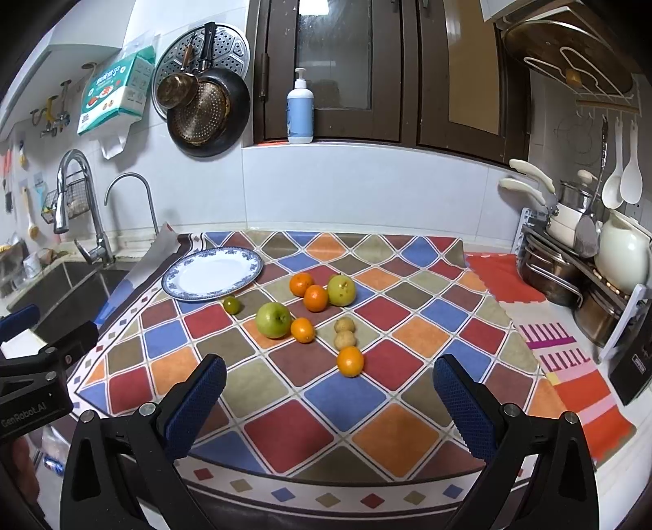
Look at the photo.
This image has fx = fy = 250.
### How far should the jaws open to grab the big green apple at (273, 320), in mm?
roughly 49 millimeters

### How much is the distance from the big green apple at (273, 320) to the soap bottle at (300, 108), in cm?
Straight line: 44.3 centimeters.

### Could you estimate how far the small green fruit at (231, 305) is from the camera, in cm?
Close to 36.7 centimeters.

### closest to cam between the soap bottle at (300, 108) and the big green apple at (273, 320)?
It looks like the big green apple is nearer.

